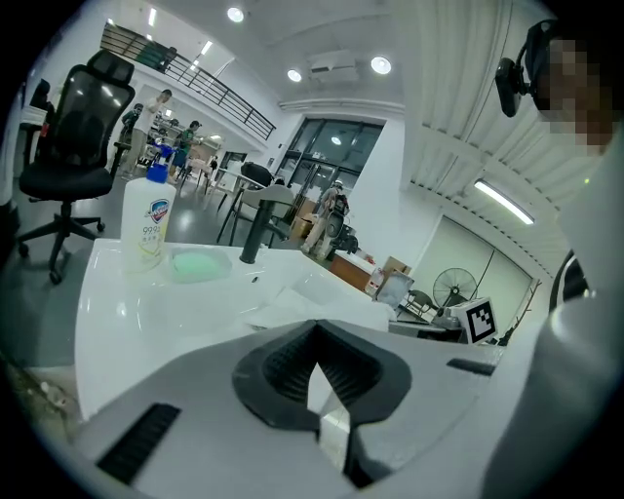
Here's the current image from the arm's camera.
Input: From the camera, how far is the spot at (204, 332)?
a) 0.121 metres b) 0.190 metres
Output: b
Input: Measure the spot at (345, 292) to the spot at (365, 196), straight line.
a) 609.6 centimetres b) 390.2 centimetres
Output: b
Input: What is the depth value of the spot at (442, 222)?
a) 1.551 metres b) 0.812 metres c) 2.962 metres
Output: c
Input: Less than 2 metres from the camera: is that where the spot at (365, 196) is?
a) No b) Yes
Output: a
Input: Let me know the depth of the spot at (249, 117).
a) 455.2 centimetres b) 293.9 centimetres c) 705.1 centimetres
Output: a
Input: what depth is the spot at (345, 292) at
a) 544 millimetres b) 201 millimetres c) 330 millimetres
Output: a
